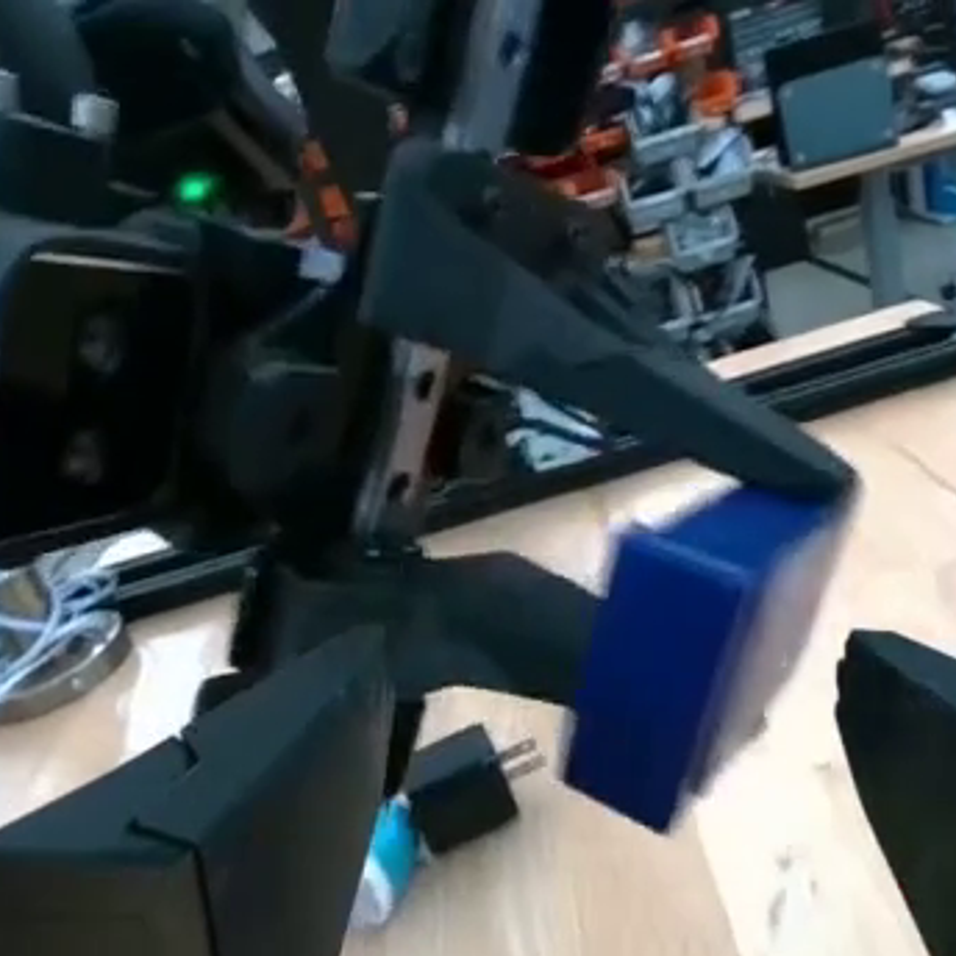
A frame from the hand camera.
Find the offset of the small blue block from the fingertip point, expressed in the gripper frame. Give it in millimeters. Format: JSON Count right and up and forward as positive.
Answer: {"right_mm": 12, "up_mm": 12, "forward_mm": -3}
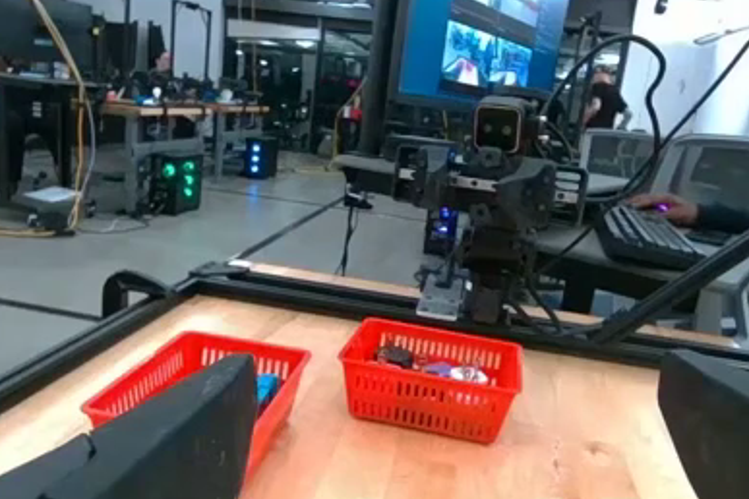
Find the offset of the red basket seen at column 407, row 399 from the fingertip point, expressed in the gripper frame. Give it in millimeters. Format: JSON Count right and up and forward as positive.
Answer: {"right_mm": -4, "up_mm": -229, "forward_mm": 357}
